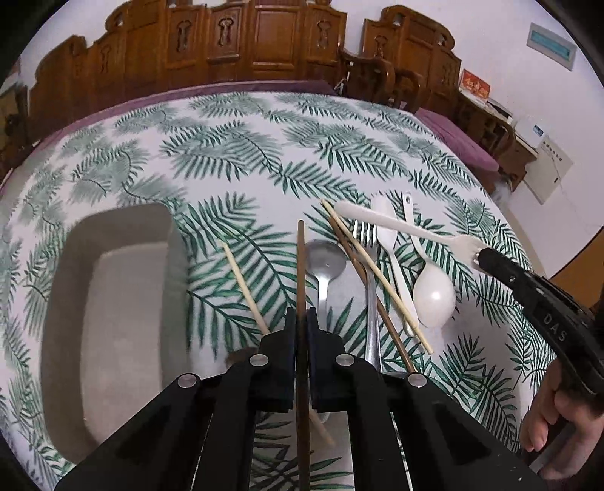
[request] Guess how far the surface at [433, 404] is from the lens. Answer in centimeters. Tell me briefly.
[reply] I'd estimate 4.7cm.
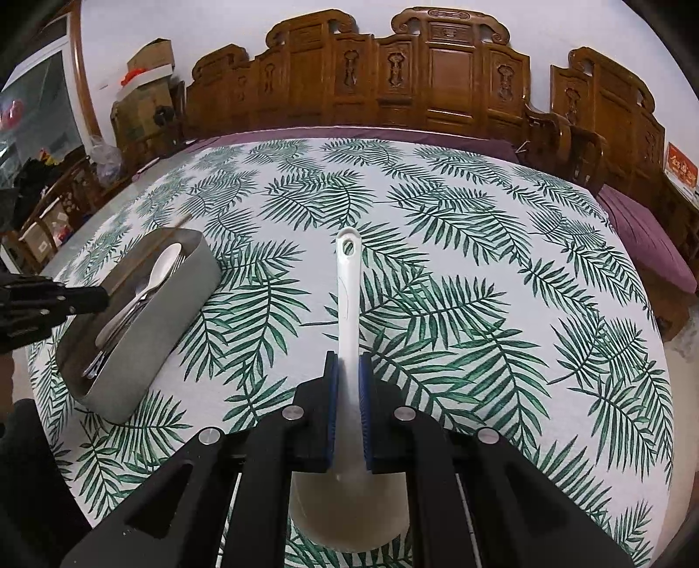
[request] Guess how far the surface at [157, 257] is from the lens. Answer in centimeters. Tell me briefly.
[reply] I'd estimate 28.6cm.
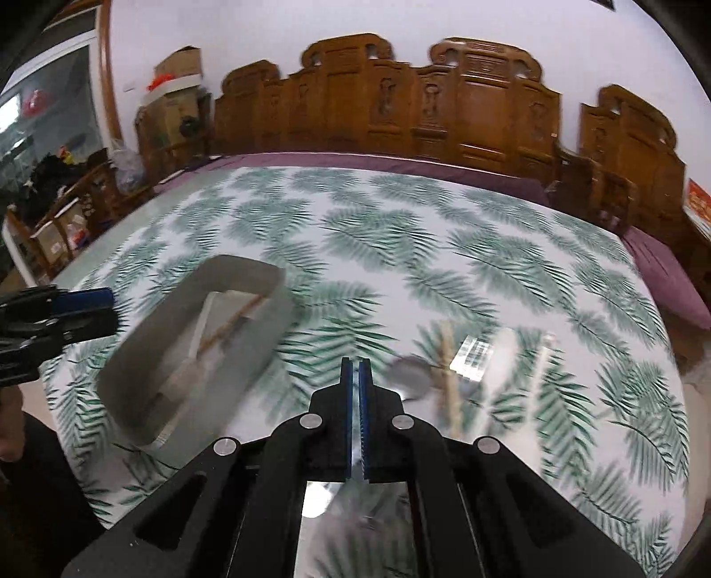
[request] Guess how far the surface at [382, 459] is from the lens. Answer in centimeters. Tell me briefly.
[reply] I'd estimate 6.8cm.
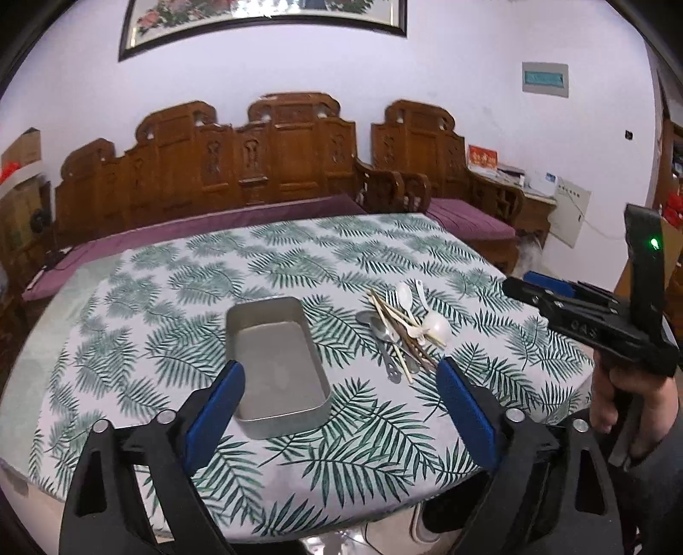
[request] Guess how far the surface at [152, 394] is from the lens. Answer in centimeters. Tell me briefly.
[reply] I'd estimate 30.1cm.
